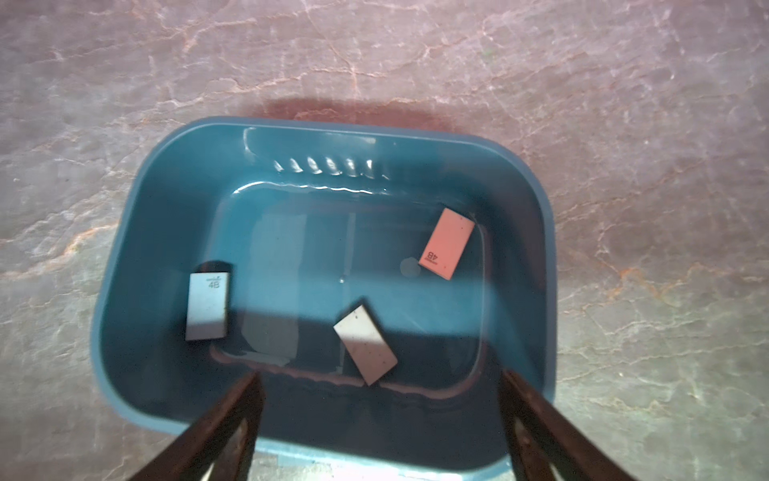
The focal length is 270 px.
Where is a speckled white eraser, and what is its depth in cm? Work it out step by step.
Pixel: (369, 351)
Opposite edges: (350, 354), (380, 335)
Span in pixels = √((380 - 350)² + (354 - 335)²) = 36 px
Physical span ≈ 2.4 cm
Depth = focal length · physical span / span in pixels = 270 · 2.4 / 36 = 18.0 cm
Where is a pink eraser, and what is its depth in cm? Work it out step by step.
Pixel: (452, 231)
Opposite edges: (433, 272), (460, 215)
Span in pixels = √((460 - 433)² + (272 - 215)²) = 63 px
Physical span ≈ 4.4 cm
Depth = focal length · physical span / span in pixels = 270 · 4.4 / 63 = 18.9 cm
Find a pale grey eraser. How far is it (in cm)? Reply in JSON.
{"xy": [206, 304], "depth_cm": 19.7}
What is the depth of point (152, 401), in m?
0.150
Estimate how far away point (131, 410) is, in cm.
13.8
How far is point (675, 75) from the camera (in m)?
0.224
